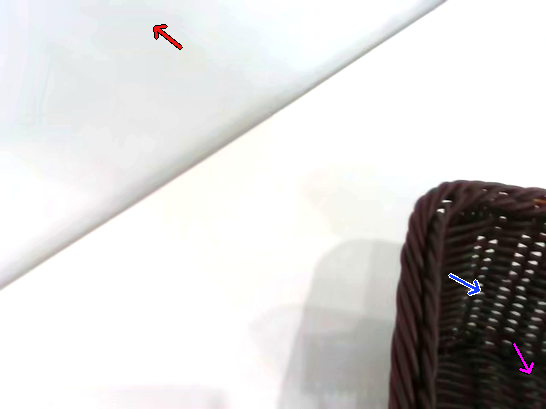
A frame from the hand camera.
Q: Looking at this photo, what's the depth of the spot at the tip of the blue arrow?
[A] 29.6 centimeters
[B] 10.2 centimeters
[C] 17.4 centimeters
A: A
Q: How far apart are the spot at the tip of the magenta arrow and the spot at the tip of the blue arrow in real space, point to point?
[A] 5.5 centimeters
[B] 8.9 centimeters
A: A
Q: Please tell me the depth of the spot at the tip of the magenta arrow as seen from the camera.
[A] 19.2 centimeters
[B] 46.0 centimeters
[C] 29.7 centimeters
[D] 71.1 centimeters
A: C
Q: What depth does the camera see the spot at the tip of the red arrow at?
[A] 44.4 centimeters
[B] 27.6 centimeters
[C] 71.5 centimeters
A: B
